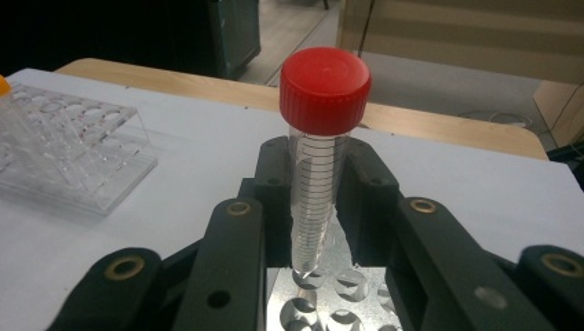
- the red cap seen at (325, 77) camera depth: 6.0 centimetres
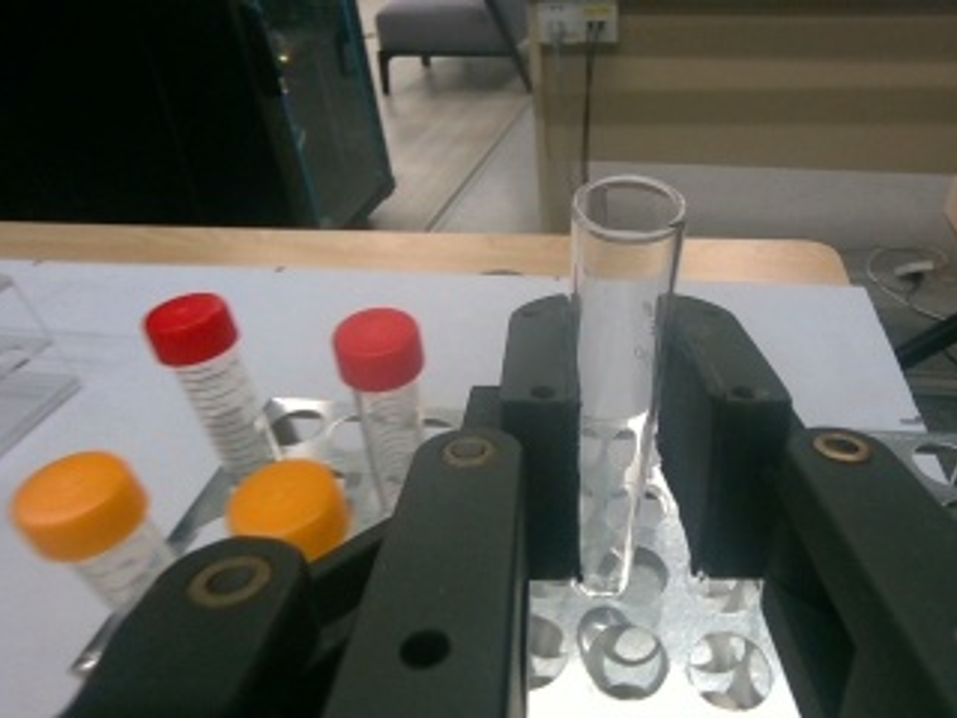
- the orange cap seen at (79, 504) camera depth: 12.7 centimetres
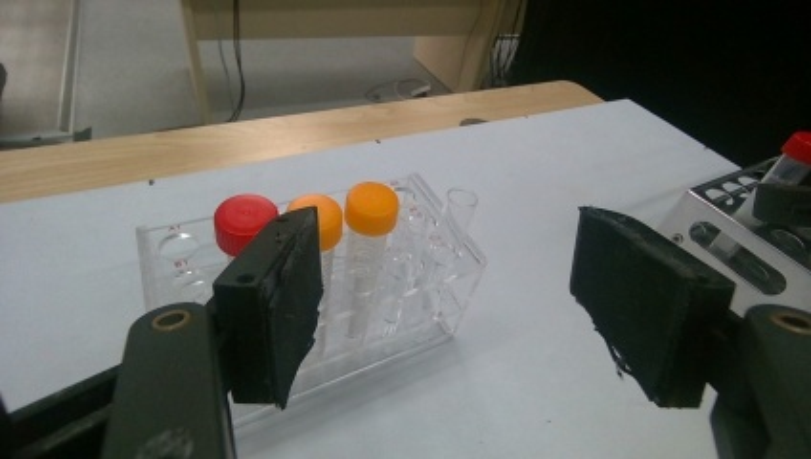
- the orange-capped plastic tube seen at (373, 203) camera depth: 16.0 centimetres
